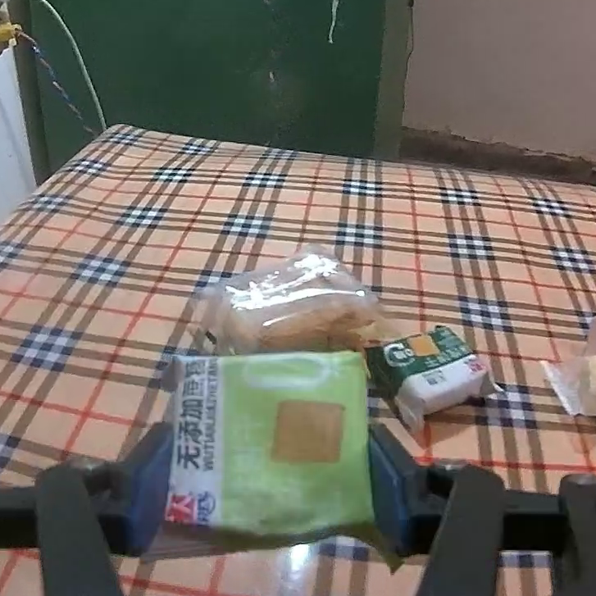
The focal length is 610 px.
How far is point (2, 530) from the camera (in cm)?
8.5
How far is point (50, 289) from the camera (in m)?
0.431
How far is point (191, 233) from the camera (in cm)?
51.1
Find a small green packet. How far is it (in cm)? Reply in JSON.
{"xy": [268, 457], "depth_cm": 11.8}
